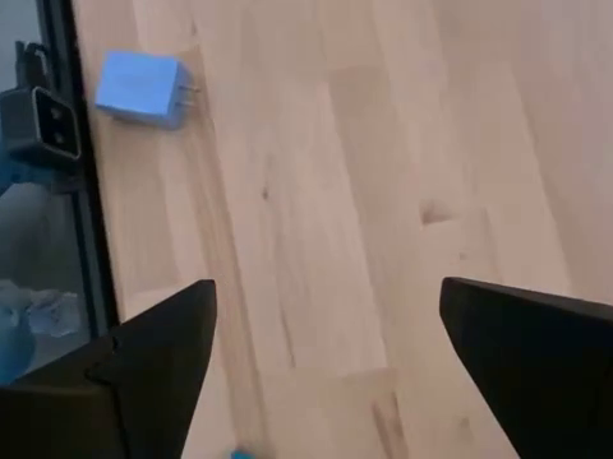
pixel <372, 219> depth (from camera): 0.312 meters.
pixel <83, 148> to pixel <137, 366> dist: 0.300 meters.
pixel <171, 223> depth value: 0.314 meters.
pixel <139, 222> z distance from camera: 0.315 meters.
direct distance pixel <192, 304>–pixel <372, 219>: 0.237 meters.
